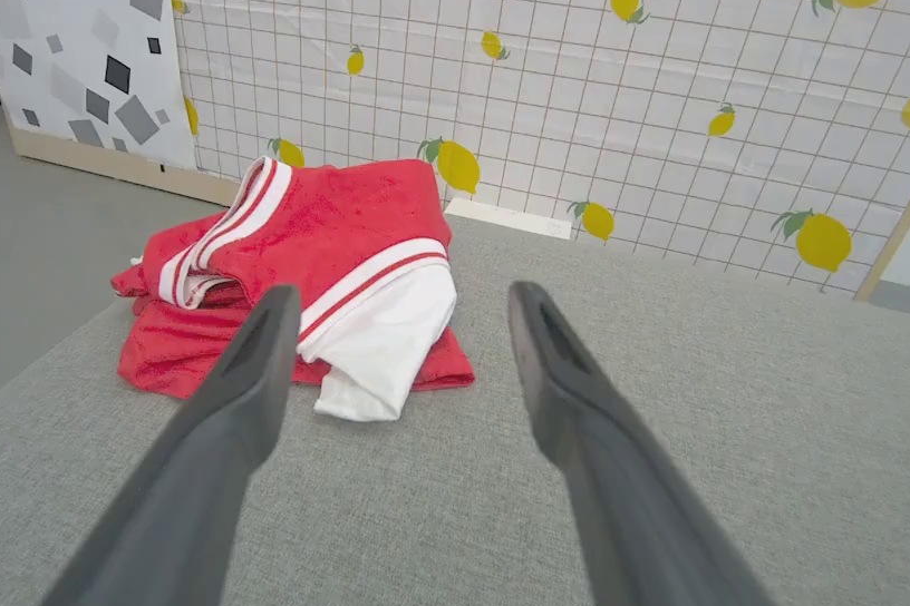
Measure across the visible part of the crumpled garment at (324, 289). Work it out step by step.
True size ≈ 21.3 cm
Opposite edges: (113, 286), (456, 291)
Size in pixels = √((456 − 113)² + (291 − 286)²) = 343 px
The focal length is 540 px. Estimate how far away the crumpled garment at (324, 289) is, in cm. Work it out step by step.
Distance = focal length × true size ÷ size in pixels = 540 × 21.3 ÷ 343 = 33.5 cm
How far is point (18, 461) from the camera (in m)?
0.26
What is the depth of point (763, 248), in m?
0.88
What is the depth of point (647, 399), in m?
0.29
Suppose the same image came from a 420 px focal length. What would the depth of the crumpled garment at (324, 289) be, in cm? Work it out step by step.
Distance = focal length × true size ÷ size in pixels = 420 × 21.3 ÷ 343 = 26.1 cm
